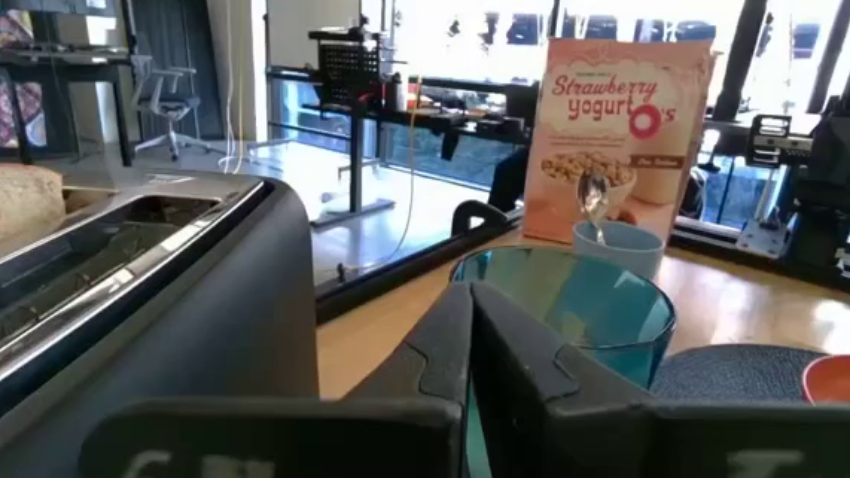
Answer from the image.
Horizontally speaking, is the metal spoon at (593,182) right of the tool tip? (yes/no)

Yes.

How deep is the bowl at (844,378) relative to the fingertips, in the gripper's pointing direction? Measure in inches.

8.5 in.

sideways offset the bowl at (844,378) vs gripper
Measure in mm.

326 mm right.

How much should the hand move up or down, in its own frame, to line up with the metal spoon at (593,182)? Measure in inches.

2.9 in down.

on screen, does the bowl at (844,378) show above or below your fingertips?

Below.

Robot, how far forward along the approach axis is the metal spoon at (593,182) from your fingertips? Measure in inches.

13.6 in.

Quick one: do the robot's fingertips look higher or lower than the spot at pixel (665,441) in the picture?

Higher.

